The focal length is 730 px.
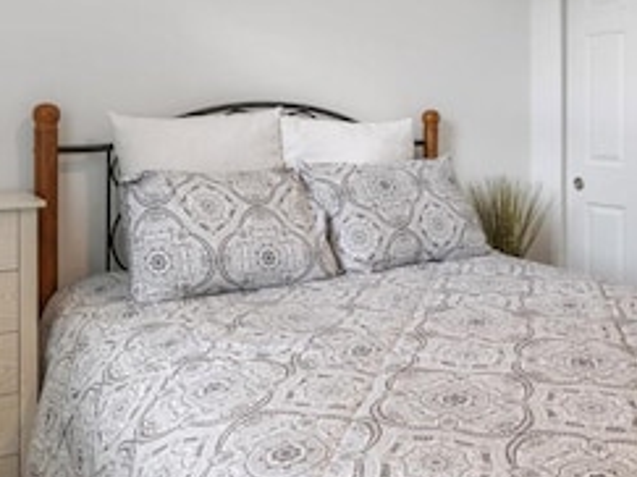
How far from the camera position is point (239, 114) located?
2.53 m

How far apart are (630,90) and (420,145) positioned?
94 centimetres

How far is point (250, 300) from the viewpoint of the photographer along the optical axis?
1986mm

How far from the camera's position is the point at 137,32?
2460mm

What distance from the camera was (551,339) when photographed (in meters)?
1.59

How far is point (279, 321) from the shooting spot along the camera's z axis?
5.83 ft

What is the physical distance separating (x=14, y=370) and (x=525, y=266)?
1.48m

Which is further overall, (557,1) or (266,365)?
(557,1)

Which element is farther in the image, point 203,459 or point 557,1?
point 557,1

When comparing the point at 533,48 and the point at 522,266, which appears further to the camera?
the point at 533,48

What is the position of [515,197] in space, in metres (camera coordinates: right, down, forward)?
(0.91, -0.20, 3.31)

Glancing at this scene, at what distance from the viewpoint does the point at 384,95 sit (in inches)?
118

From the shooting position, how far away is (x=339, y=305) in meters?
1.90

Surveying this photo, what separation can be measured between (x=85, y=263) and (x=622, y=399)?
180 cm

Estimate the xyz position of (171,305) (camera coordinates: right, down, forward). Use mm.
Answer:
(-362, 156, 1966)

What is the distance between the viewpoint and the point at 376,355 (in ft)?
4.98

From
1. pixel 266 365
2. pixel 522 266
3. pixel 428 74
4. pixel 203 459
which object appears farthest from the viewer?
pixel 428 74

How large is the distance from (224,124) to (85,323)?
792 millimetres

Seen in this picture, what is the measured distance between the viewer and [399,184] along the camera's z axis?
239cm

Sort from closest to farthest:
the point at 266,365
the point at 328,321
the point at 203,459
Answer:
the point at 203,459 < the point at 266,365 < the point at 328,321

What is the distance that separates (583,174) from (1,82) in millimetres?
2400

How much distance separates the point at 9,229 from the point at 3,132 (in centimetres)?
46

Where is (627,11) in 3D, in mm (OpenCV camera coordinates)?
(1349, -985, 2966)
